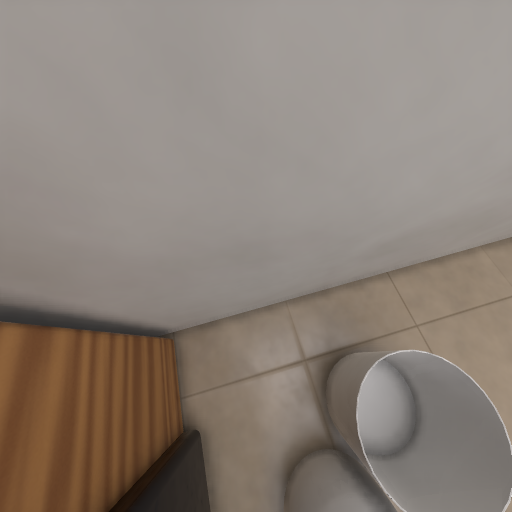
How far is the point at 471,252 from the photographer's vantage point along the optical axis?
2.659ft

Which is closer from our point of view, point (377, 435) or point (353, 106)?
point (353, 106)

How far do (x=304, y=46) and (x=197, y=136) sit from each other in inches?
2.86

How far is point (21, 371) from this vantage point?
24.6cm

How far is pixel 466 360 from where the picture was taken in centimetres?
66.5

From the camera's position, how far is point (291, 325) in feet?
2.36

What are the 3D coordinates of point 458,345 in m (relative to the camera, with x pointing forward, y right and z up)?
(0.683, 0.657, -0.290)

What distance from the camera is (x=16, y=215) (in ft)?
0.48

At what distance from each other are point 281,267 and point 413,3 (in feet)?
1.11

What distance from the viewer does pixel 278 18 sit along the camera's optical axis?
3.68 inches

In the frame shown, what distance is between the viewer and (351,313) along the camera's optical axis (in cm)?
73.1

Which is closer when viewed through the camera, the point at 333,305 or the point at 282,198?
the point at 282,198

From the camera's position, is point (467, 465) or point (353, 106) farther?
point (467, 465)

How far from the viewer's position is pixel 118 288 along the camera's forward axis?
11.71 inches

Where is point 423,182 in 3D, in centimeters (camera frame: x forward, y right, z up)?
(25.9, 20.6, 9.0)

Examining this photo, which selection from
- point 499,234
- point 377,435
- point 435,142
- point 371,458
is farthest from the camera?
point 499,234

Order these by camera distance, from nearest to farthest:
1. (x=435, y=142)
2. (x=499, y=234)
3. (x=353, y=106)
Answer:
(x=353, y=106), (x=435, y=142), (x=499, y=234)

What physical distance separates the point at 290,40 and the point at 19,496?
17.71 inches

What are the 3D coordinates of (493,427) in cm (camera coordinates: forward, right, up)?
(41.7, 47.0, -34.0)

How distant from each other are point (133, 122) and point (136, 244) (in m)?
0.13

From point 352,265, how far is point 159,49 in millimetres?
555

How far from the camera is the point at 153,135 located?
0.12 m

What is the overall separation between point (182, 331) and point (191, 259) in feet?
1.77
